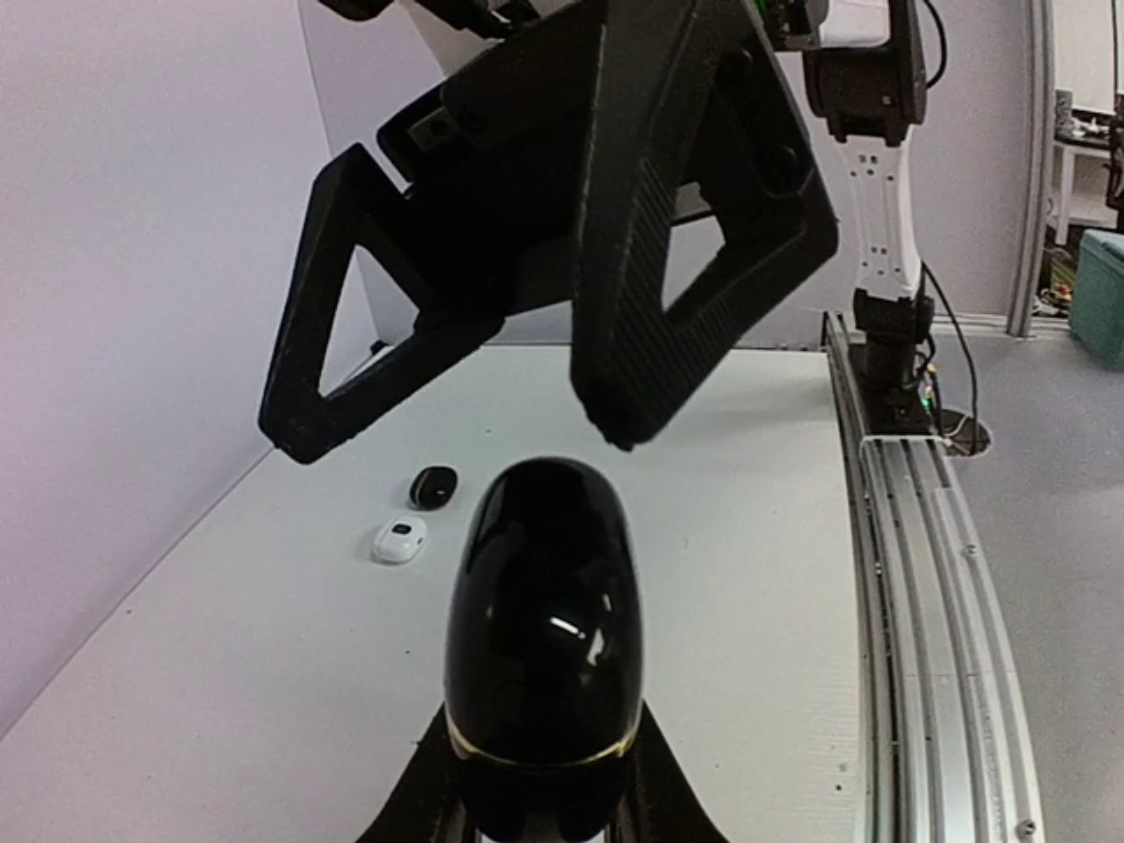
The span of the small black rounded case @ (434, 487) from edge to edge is 47 mm.
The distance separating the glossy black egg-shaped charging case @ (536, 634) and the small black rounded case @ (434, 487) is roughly 548 mm.
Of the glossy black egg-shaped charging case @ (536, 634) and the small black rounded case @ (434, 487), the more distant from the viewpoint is the small black rounded case.
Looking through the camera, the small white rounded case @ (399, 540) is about 537 mm away.
